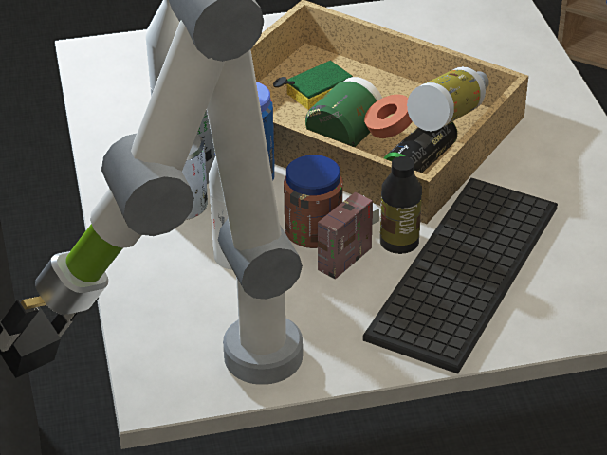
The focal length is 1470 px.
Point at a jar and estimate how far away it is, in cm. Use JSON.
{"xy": [309, 196], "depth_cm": 193.1}
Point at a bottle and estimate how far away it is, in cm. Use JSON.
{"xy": [400, 208], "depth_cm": 193.0}
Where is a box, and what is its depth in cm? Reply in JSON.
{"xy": [344, 235], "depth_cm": 191.2}
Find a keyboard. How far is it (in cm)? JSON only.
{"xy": [461, 275], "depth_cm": 192.2}
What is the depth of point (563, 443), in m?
2.915
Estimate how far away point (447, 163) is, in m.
2.012
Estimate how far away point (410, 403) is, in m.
3.000
